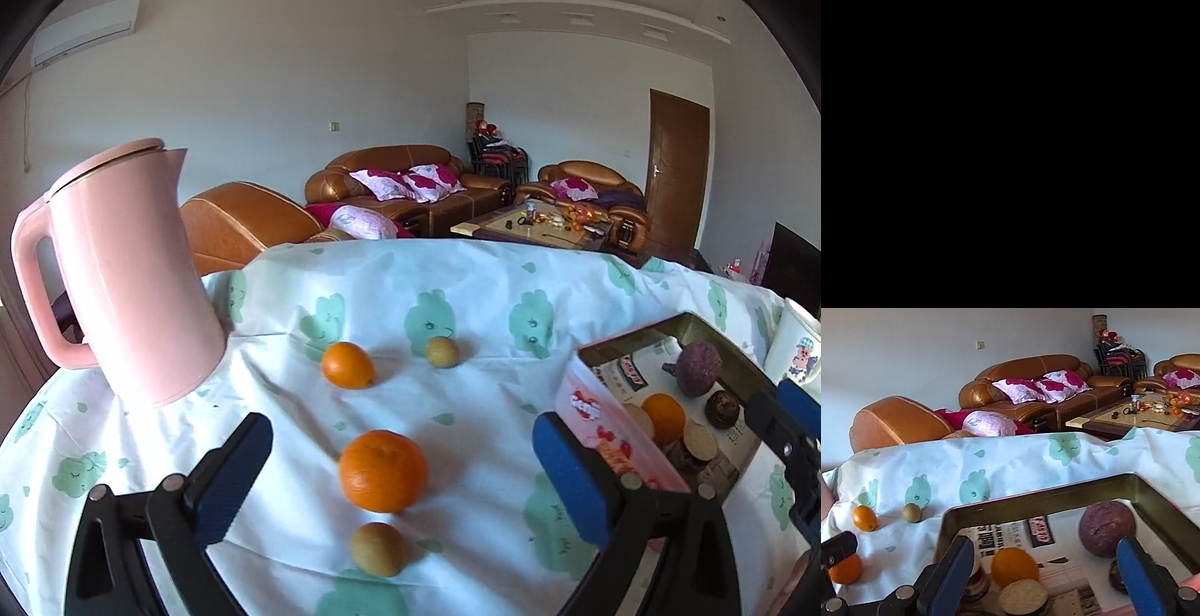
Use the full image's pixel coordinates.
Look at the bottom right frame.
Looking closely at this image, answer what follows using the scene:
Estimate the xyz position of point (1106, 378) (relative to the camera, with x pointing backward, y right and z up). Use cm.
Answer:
(-337.2, 132.3, 119.6)

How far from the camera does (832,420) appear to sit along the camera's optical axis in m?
1.922

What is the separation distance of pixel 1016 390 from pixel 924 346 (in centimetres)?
105.4

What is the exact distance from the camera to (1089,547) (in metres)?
0.198

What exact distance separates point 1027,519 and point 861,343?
245.9 centimetres

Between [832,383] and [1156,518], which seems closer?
[1156,518]

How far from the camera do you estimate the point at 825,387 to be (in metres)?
1.817

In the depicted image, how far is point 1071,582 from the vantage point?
19.3 cm

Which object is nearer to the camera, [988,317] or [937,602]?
[937,602]

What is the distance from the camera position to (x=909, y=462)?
378 millimetres

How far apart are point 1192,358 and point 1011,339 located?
2593 millimetres

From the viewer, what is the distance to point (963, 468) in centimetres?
34.0

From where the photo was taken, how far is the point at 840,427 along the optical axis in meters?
1.991

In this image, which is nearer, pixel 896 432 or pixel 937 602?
pixel 937 602

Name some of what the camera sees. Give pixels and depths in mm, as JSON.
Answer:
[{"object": "orange", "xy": [1015, 566], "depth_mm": 185}]

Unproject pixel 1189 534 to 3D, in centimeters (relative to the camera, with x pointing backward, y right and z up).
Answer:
(-16.7, 14.0, -5.7)

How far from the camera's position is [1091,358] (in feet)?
13.438

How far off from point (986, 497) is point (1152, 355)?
4371mm
